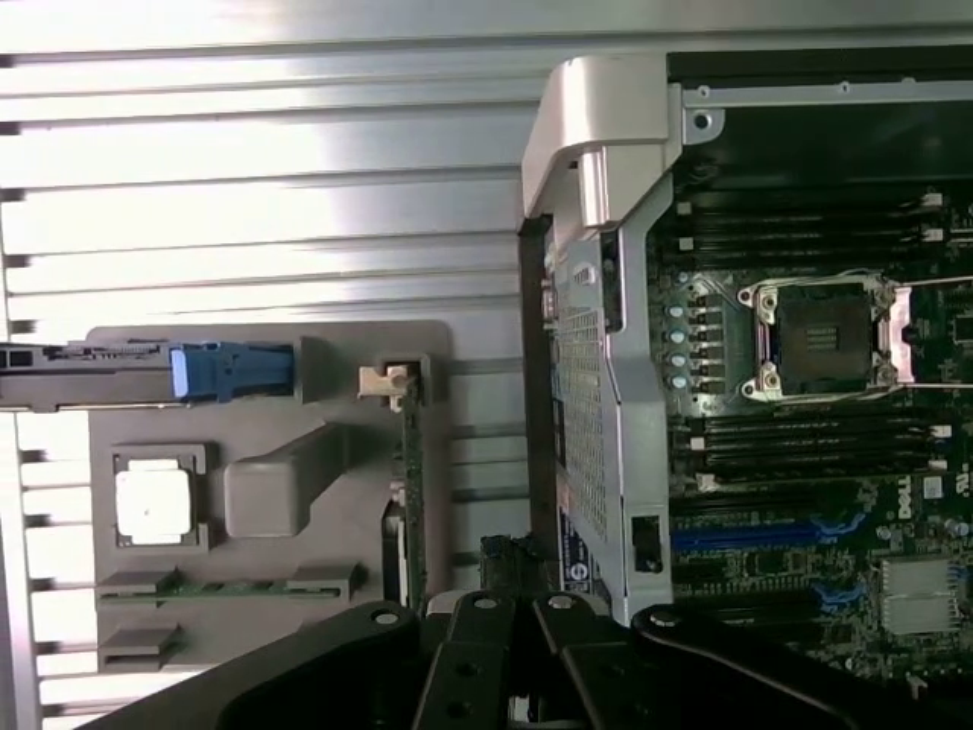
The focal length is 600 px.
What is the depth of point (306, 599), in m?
0.346
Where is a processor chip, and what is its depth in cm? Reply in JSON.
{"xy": [823, 327], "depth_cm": 35.6}
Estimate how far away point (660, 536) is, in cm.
20.7
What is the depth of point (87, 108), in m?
0.362
